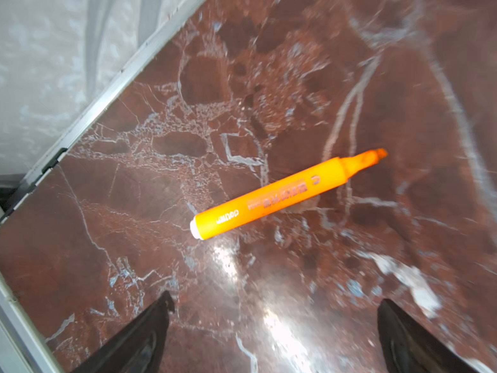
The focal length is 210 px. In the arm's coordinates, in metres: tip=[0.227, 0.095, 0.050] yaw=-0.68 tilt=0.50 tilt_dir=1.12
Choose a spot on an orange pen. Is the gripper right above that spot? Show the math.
Orange pen: at (329, 174)
Going straight down, the gripper lands at: (279, 275)
Offset right in the image ≈ 0.031 m
Offset up in the image ≈ 0.060 m
Image right, in the arm's axes = (cos(yaw), sin(yaw)) = (cos(-0.68), sin(-0.68)) = (0.778, -0.629)
Image up, in the arm's axes = (-sin(yaw), cos(yaw)) = (0.629, 0.778)
Move = offset right × image right + offset up × image up = 0.031 × (0.778, -0.629) + 0.060 × (0.629, 0.778) = (0.062, 0.027) m
Goal = tip + move = (0.227, 0.095) + (0.062, 0.027) = (0.289, 0.122) m
Length of the move = √(0.062² + 0.027²) = 0.068 m
Lined up (within 0.02 m)? 0.068 ≥ 0.02, so no
